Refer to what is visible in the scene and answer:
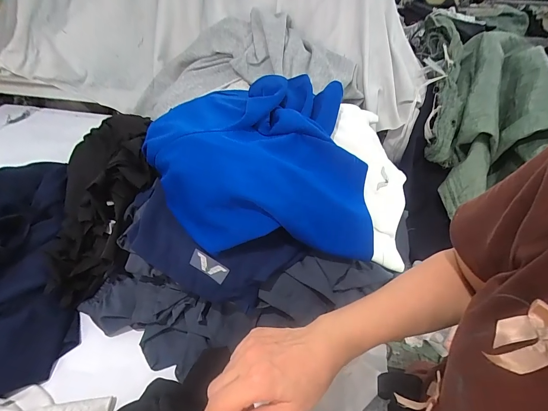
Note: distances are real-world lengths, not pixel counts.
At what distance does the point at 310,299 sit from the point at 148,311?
24.9 cm

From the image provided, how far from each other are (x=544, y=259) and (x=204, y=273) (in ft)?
1.178

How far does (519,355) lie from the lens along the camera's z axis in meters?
0.165

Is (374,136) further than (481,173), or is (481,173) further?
(481,173)

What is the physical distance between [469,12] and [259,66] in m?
1.711

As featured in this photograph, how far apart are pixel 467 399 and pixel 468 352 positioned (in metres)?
0.030

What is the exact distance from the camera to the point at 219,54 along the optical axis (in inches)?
31.39

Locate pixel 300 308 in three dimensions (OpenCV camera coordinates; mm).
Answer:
(37, 146, 431)

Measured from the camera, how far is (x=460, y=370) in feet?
0.685

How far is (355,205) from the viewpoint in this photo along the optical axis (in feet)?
1.502

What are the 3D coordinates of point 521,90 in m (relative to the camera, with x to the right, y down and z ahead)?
(0.714, -0.333, 0.874)

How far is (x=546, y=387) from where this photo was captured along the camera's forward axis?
0.515 ft

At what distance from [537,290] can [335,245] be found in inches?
10.02

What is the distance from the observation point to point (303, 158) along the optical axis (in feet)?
1.469

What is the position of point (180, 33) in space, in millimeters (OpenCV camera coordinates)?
(-288, -531, 938)

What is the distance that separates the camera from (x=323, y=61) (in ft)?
2.555

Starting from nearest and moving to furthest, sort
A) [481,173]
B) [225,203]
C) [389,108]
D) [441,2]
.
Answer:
1. [225,203]
2. [481,173]
3. [389,108]
4. [441,2]

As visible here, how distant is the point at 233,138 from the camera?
0.428 m

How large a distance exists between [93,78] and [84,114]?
13.5cm

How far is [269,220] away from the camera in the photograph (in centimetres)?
38.5

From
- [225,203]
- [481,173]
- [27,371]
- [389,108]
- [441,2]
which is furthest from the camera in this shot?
[441,2]

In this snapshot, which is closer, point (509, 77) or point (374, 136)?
point (374, 136)

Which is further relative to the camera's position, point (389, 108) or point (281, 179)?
point (389, 108)
